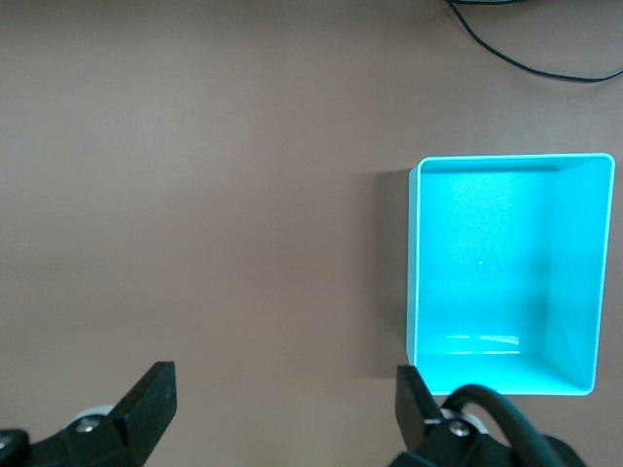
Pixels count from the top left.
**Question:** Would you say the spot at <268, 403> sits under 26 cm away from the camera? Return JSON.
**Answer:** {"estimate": false}

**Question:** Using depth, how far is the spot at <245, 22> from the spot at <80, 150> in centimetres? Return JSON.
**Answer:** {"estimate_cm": 32.3}

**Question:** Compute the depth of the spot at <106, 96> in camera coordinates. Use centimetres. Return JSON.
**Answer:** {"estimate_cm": 57.3}

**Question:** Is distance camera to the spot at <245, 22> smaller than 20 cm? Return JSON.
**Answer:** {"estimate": false}

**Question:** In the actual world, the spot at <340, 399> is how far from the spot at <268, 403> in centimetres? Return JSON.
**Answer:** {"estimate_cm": 12.1}

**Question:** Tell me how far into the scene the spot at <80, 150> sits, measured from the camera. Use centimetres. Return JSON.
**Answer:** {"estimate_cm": 58.6}

